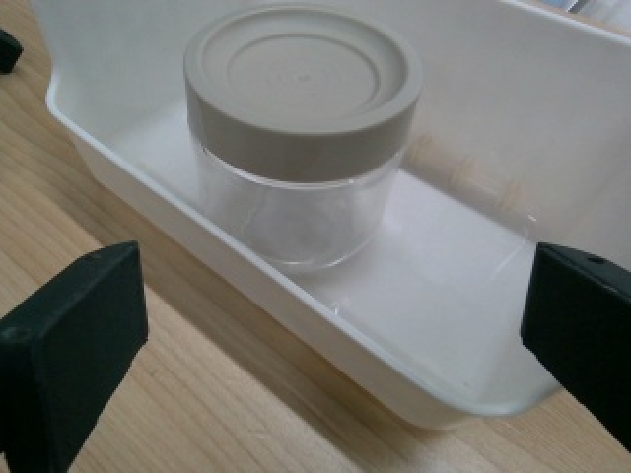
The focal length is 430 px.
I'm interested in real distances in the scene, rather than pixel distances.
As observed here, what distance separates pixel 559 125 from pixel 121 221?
206 mm

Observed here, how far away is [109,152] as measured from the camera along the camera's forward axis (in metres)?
0.162

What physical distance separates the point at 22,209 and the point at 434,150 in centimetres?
21.4

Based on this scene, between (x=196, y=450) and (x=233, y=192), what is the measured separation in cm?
9.3

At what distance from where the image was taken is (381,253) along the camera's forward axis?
20.5 centimetres

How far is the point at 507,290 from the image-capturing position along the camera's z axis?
0.652 feet

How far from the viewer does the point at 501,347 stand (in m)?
0.182

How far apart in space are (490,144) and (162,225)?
160 mm

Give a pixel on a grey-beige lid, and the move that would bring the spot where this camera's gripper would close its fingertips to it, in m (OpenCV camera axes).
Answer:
(302, 127), offset (-0.007, -0.037, 0.007)

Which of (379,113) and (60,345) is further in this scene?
(379,113)

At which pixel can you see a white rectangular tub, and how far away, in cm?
(568, 119), 18.7 cm

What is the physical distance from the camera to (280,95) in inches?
5.47

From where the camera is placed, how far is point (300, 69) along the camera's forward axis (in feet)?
0.488

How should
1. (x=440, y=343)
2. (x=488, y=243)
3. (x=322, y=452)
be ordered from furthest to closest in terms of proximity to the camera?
(x=488, y=243)
(x=440, y=343)
(x=322, y=452)

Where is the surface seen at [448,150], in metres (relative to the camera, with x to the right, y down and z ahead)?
(0.069, -0.045, 0.228)

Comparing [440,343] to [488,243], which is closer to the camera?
[440,343]

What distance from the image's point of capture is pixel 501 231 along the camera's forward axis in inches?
8.56

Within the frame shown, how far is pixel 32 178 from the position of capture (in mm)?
220

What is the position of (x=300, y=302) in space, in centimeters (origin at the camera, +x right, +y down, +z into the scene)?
(-0.5, 2.0, 13.3)
